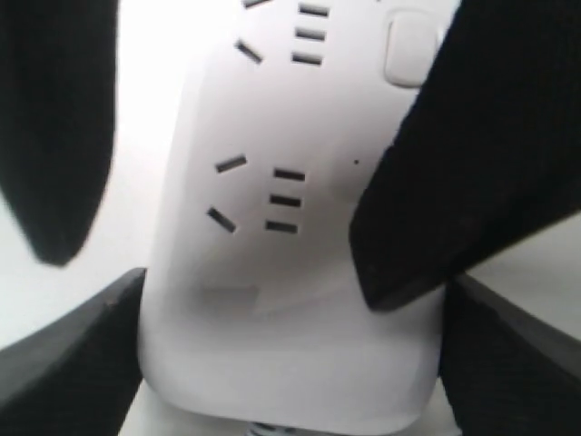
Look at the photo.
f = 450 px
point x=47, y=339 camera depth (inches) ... 3.1
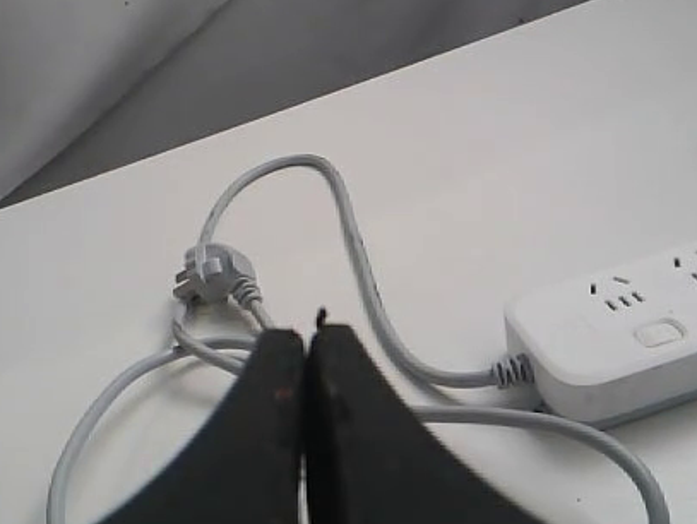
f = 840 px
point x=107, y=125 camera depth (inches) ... 36.3
